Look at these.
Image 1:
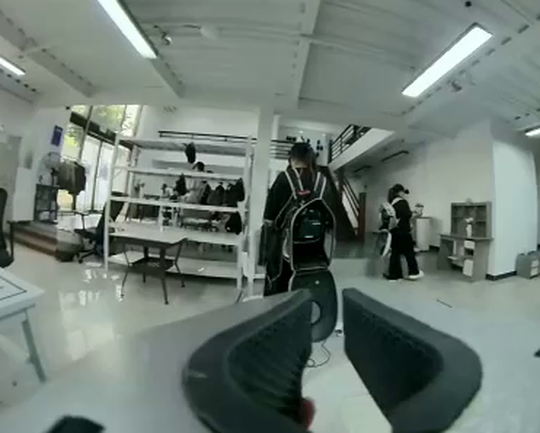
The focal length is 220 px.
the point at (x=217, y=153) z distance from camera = 330 cm
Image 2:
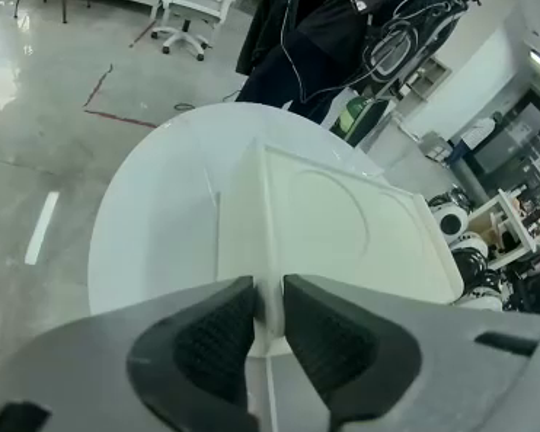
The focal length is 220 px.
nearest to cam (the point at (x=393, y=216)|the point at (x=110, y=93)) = the point at (x=393, y=216)
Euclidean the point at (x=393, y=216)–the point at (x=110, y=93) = 149 cm
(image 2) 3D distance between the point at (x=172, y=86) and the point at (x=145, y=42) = 67 cm
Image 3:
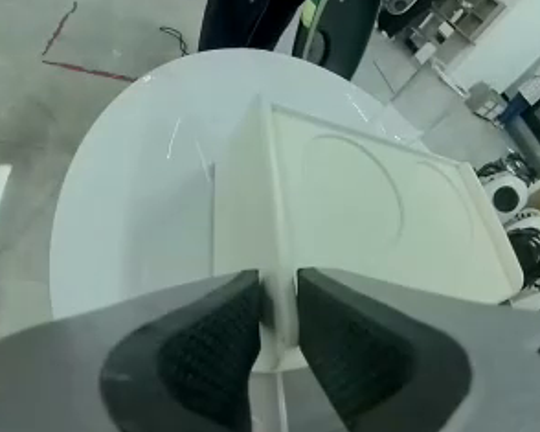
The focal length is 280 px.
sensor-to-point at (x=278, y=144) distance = 15 cm
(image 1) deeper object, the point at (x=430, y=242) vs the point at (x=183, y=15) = the point at (x=430, y=242)
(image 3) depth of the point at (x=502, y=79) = 309 cm
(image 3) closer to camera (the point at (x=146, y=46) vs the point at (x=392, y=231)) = the point at (x=392, y=231)
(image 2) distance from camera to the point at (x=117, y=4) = 140 cm
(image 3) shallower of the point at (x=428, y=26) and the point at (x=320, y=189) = the point at (x=320, y=189)
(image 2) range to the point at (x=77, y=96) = 86 cm
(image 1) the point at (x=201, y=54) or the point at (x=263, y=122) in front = the point at (x=201, y=54)
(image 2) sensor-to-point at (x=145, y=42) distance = 132 cm
